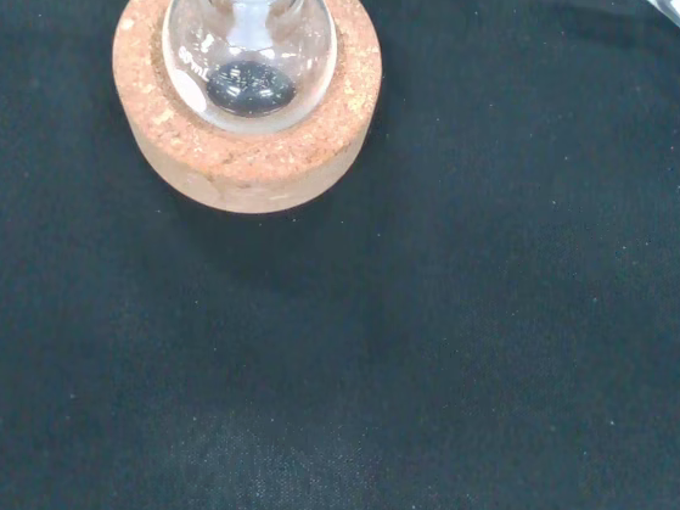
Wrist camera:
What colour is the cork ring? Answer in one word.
Brown

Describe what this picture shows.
A clear glass flask rests in a round cork ring on a dark surface, with part of a clear, shiny object just visible in the top right corner.

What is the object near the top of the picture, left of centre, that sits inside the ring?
It is a clear, round-bottomed glass flask.

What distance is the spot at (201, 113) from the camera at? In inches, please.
8.4 inches

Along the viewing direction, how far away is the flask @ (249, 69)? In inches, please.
8.2 inches

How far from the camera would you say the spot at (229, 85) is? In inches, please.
8.3 inches

